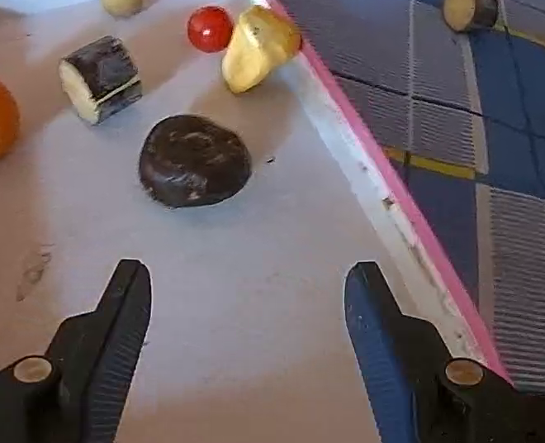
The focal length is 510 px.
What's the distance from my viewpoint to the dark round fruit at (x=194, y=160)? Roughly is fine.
8 inches
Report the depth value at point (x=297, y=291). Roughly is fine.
8 inches
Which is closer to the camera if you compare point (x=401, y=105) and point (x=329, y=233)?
Point (x=329, y=233)
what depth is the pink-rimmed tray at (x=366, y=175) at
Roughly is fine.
8 inches
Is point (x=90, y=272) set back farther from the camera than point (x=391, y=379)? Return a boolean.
True
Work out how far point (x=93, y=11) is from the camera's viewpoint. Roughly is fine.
11 inches
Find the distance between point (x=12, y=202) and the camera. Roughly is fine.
8 inches
